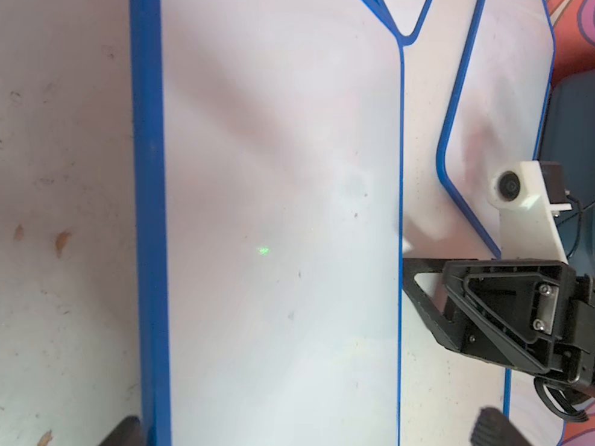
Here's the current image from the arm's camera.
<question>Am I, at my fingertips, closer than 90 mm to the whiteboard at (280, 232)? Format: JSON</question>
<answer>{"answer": false}</answer>
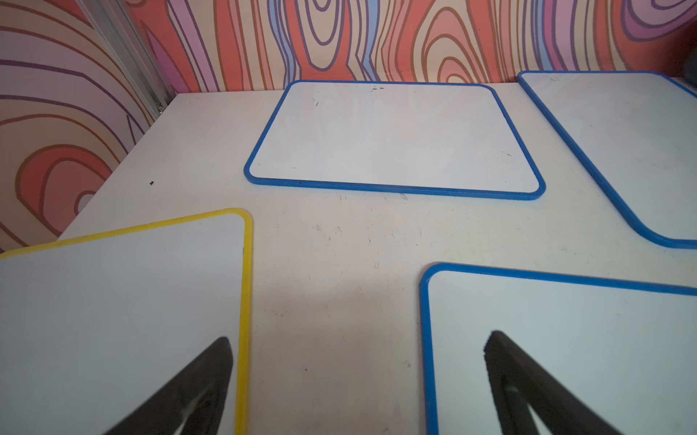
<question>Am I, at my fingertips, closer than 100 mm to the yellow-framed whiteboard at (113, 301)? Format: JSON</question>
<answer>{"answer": false}</answer>
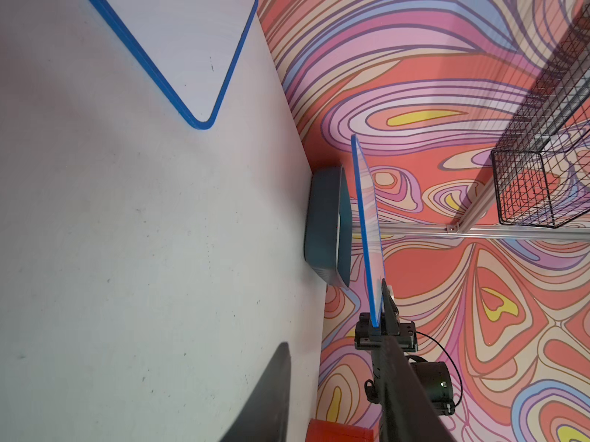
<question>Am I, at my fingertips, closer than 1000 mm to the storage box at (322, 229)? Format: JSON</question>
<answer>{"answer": true}</answer>
